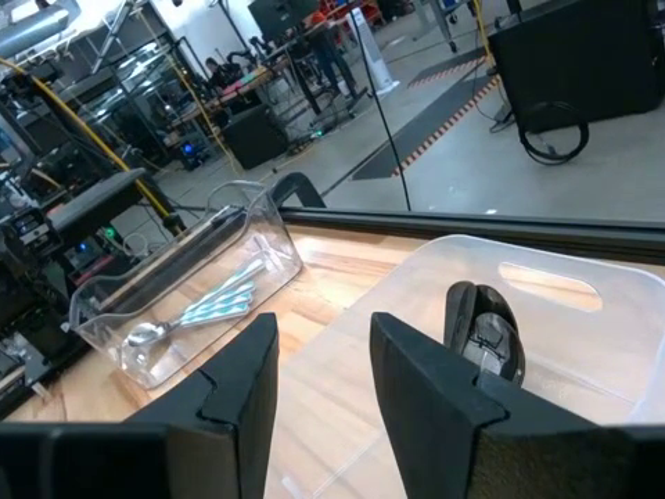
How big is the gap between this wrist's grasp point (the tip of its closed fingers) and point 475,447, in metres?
0.051

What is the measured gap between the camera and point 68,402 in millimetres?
541

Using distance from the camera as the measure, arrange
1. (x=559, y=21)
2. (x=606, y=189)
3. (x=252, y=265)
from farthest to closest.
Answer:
(x=559, y=21), (x=606, y=189), (x=252, y=265)

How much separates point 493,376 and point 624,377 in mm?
224

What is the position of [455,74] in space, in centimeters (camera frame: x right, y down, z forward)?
(106.8, -154.9, 408.0)

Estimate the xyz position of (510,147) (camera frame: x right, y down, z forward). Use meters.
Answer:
(0.921, -0.532, 2.442)

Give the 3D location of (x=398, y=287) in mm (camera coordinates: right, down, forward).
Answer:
(42, 25, 297)

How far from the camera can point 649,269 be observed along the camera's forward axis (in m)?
0.305

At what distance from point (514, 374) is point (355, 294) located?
0.196 m

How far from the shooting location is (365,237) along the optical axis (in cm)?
53.0

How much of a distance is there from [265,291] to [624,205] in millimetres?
1589

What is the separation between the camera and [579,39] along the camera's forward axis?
2.045 metres

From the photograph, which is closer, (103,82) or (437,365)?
(437,365)

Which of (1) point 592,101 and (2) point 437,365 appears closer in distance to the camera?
(2) point 437,365

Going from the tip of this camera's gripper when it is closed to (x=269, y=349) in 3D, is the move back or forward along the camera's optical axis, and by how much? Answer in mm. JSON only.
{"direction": "back", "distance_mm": 28}

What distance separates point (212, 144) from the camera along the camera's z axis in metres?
4.683

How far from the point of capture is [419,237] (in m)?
0.472

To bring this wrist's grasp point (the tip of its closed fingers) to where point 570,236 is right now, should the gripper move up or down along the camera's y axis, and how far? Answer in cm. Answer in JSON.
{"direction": "up", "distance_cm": 2.9}

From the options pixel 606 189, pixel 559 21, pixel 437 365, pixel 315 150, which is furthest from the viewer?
pixel 315 150

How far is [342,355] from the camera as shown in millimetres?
375

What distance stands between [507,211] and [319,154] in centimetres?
235.7

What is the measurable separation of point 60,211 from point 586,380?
126.5cm

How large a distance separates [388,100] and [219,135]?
5.648ft

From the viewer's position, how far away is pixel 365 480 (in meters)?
0.269

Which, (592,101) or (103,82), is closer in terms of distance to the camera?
(592,101)

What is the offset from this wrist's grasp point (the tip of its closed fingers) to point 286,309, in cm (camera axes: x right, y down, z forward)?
(-5.0, 4.6, 36.9)

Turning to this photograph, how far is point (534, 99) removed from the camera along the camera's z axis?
224.5 centimetres
